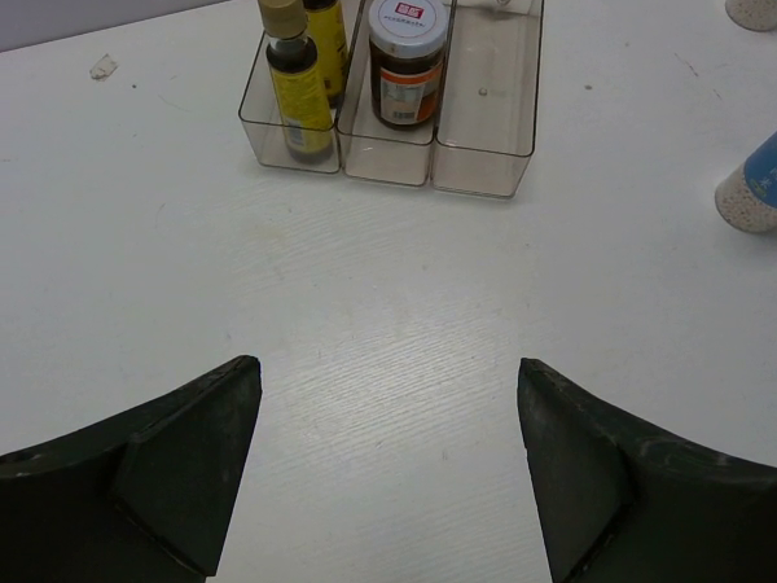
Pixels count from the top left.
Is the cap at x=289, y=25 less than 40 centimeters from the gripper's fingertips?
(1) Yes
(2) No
1
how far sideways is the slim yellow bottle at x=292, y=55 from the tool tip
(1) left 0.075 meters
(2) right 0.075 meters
1
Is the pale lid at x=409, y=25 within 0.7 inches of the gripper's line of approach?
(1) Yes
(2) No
2
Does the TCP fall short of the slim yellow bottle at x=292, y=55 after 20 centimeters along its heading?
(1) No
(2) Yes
2
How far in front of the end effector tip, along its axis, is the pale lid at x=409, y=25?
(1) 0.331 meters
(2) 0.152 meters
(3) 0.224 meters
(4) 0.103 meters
1
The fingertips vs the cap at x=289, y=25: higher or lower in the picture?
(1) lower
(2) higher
1
